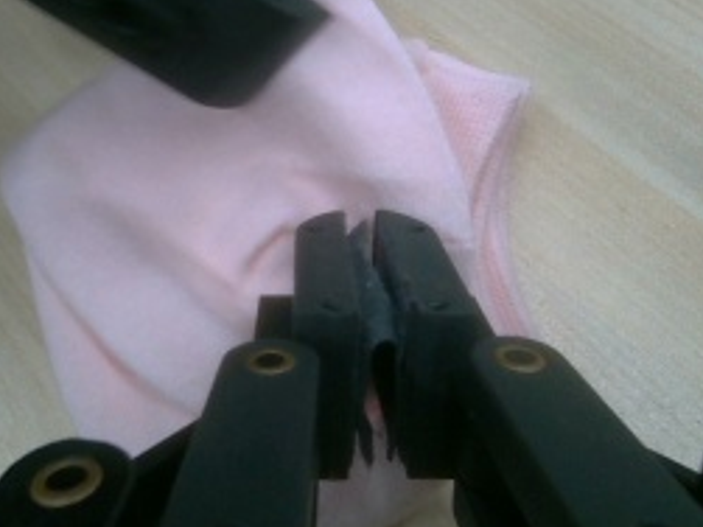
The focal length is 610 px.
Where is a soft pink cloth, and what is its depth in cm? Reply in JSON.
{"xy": [163, 189], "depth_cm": 11.5}
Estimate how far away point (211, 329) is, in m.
0.100
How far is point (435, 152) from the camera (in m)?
0.104
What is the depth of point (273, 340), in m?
0.072
